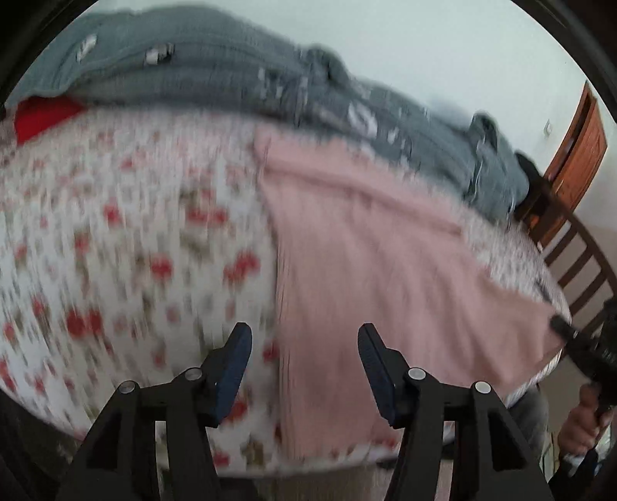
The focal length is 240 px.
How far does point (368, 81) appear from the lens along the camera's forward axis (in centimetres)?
65.9

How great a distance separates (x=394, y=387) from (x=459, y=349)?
184mm

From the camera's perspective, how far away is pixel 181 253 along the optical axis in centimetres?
16.6

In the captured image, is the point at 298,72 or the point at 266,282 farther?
the point at 298,72

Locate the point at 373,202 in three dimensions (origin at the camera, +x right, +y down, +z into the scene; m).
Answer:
(0.096, -0.092, 0.316)

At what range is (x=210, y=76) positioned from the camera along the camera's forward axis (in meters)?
0.35

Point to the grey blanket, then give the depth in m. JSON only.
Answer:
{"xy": [215, 73], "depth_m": 0.351}

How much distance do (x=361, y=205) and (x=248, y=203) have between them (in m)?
0.15

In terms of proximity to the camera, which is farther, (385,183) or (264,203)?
(385,183)

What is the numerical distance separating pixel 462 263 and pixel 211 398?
1.139 feet

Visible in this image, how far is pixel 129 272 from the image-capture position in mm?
139

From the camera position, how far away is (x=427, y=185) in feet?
1.88

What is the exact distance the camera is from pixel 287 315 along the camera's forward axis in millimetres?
166

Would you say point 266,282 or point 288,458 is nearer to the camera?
point 288,458

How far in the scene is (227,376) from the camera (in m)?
0.08

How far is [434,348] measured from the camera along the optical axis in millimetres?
190

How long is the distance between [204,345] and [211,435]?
2.35 inches

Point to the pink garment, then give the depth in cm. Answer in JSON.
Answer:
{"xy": [359, 247], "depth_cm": 23.6}

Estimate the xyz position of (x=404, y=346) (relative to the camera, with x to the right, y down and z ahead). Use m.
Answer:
(0.085, 0.066, 0.182)

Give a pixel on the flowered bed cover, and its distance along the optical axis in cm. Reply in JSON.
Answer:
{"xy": [116, 238], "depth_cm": 14.9}
